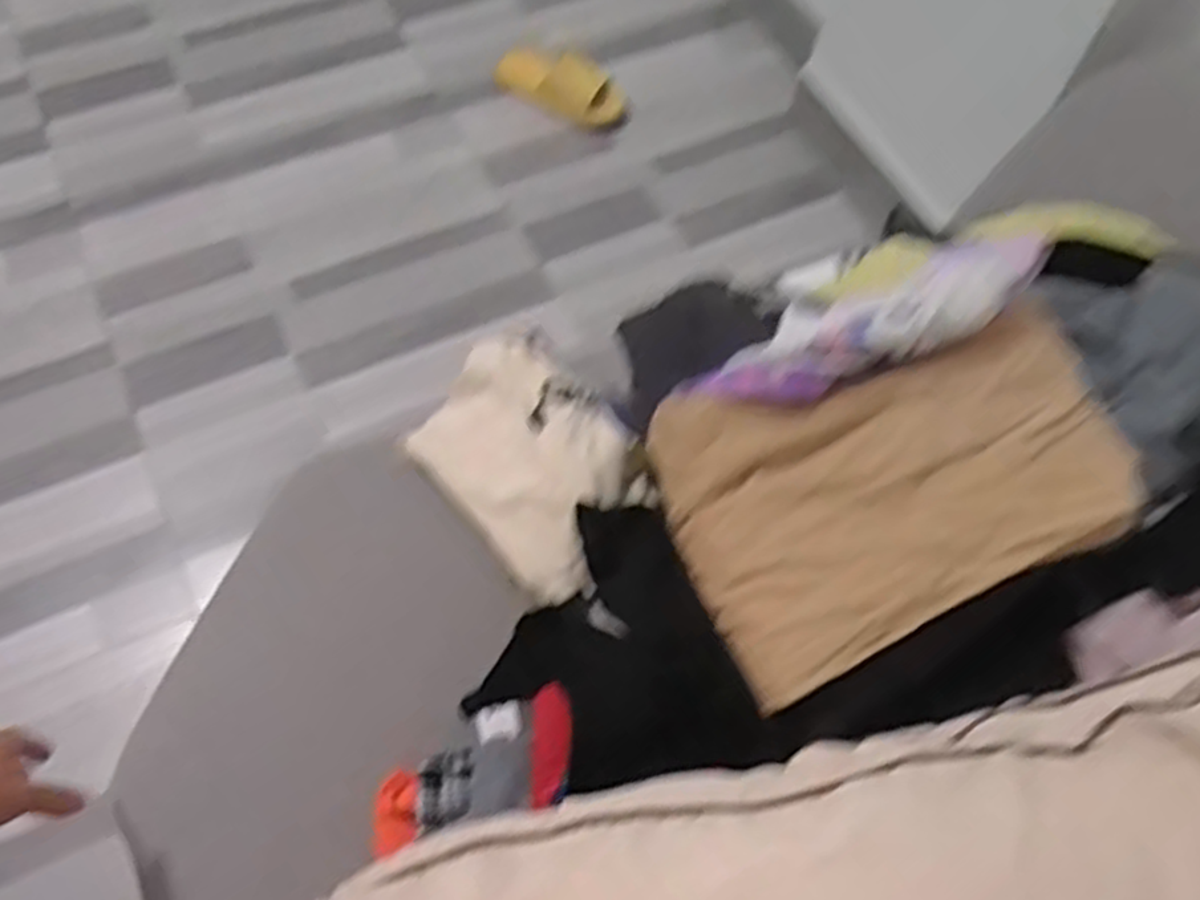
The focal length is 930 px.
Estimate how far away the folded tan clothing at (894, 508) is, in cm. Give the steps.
Edge pixels: (683, 563), (1079, 362)
True span ≈ 26.2 cm
Span in the image = sqrt((1079 - 683)^2 + (563 - 362)^2) = 444 px
Distance from the camera = focal length * true span / span in the image = 930 * 26.2 / 444 = 54.9 cm
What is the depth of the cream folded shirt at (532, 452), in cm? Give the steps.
Edge pixels: (438, 408), (590, 583)
True span ≈ 18.7 cm
Span in the image = sqrt((590 - 438)^2 + (583 - 408)^2) = 232 px
Distance from the camera = focal length * true span / span in the image = 930 * 18.7 / 232 = 75.0 cm
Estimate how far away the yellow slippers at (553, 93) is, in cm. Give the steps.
Edge pixels: (505, 53), (626, 115)
True span ≈ 23.6 cm
Span in the image = sqrt((626 - 505)^2 + (115 - 53)^2) = 136 px
Distance from the camera = focal length * true span / span in the image = 930 * 23.6 / 136 = 161.4 cm
